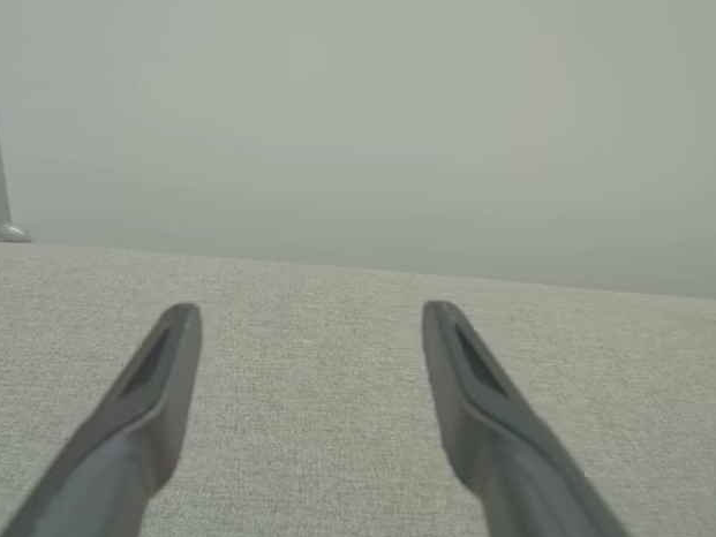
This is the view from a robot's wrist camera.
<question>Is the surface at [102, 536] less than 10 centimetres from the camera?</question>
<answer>yes</answer>
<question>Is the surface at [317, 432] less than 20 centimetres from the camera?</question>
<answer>no</answer>
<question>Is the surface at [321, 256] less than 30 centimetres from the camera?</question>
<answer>no</answer>
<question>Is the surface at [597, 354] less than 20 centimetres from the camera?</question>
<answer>no</answer>
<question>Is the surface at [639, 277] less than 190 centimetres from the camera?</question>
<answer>yes</answer>
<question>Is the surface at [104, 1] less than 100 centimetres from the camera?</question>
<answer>yes</answer>
